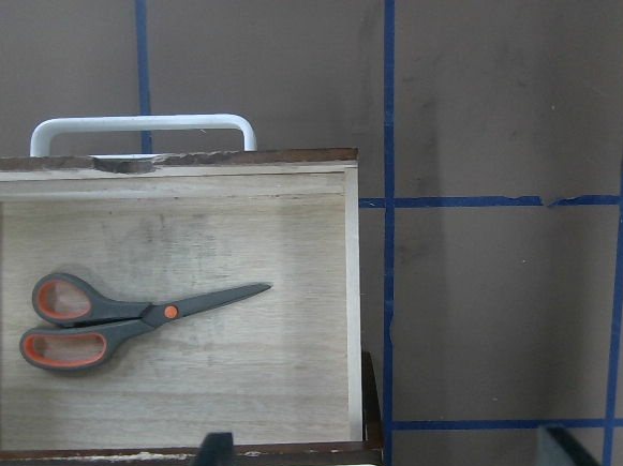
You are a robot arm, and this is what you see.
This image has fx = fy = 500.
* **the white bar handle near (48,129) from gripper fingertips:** 13.7 inches
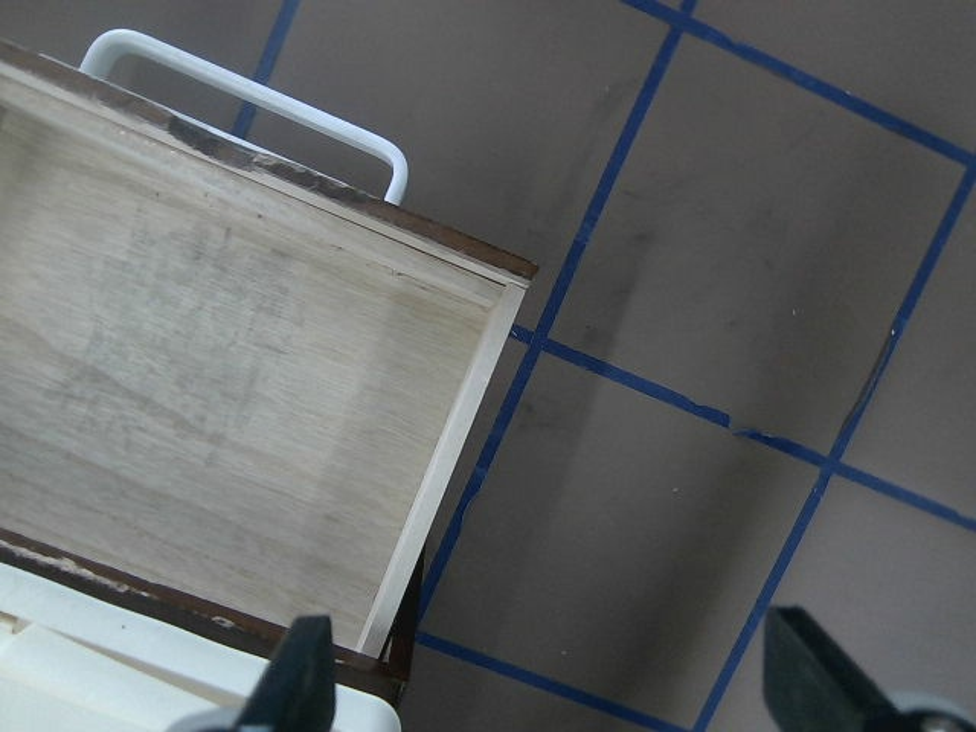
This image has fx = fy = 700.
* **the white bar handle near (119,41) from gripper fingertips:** 13.5 inches
